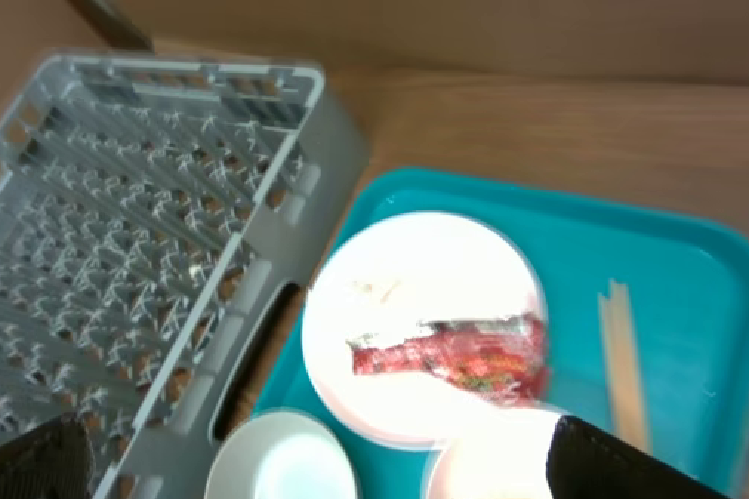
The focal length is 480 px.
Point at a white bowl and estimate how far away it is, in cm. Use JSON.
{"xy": [280, 483], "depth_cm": 37.9}
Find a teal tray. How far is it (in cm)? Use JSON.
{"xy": [697, 276], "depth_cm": 32.1}
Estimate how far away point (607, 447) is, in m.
0.08
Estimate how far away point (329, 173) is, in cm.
43.3
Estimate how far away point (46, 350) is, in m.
0.53
